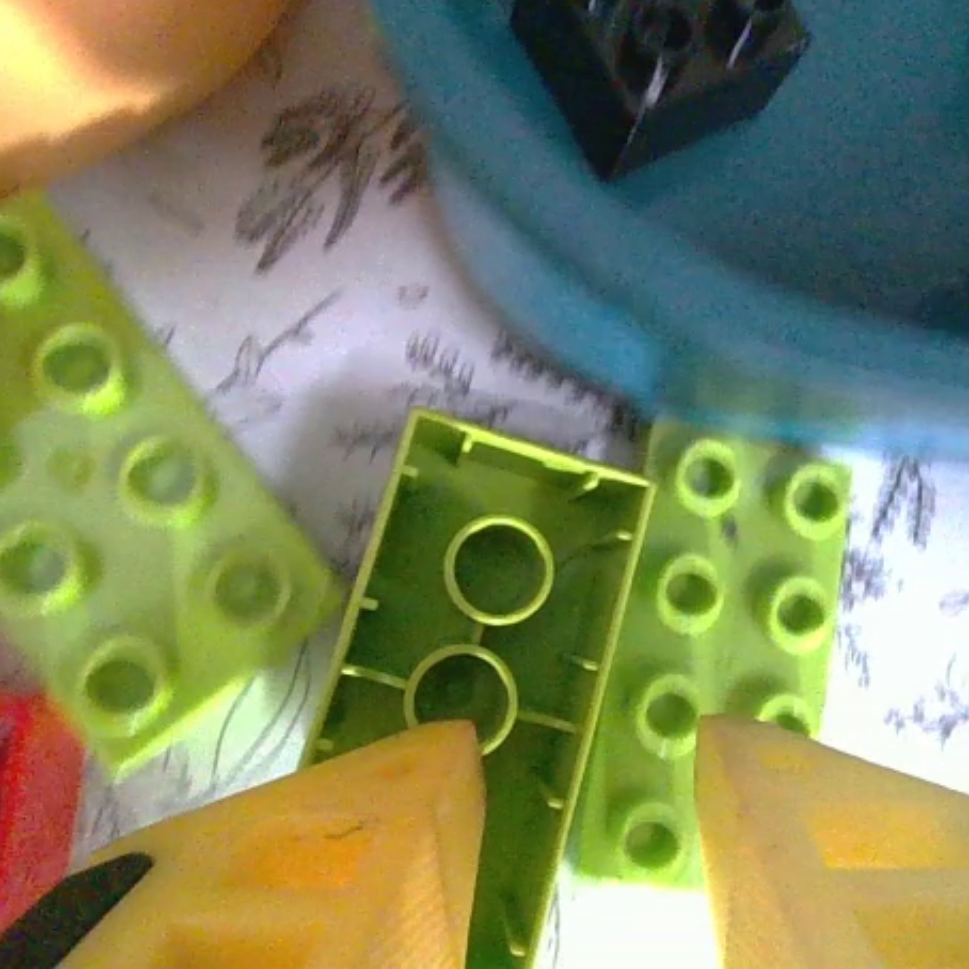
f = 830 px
Query: After mirroring the image left-to-right, would the upturned lime lego at (481, 588) sit to the right or left of the stud-up lime lego at (745, 588)?
Result: Right.
Query: If a marble started at the stud-up lime lego at (745, 588) and rolled straight toward the left edge of the photo, would it cross the photo's centre line?
Result: Yes.
